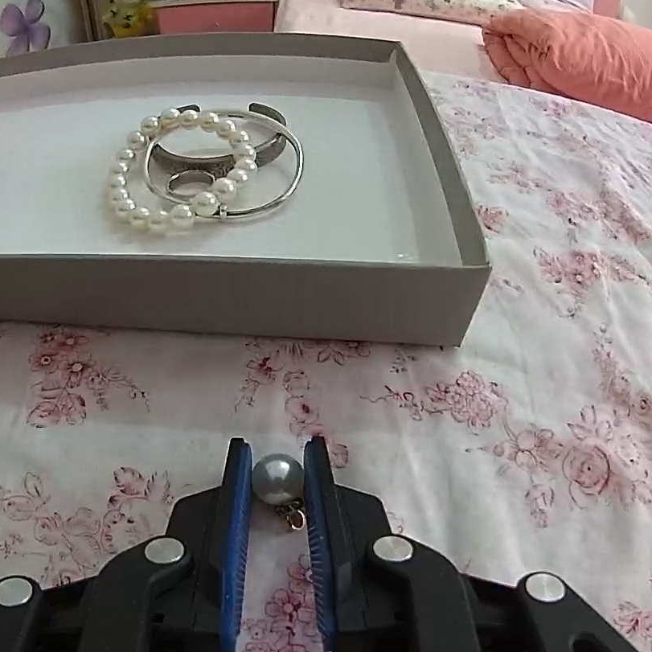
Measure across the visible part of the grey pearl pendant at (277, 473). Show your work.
True span ≈ 1.3 cm
Edges: (277, 453), (277, 506)
Span in the image = 506 - 453 = 53 px
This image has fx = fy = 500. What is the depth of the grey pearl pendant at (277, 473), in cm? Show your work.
Depth = focal length * true span / span in the image = 500 * 1.3 / 53 = 12.3 cm
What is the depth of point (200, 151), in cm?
22.2
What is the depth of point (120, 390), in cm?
14.3
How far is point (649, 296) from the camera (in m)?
0.17
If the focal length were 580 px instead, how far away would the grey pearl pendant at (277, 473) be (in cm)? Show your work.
Depth = focal length * true span / span in the image = 580 * 1.3 / 53 = 14.2 cm
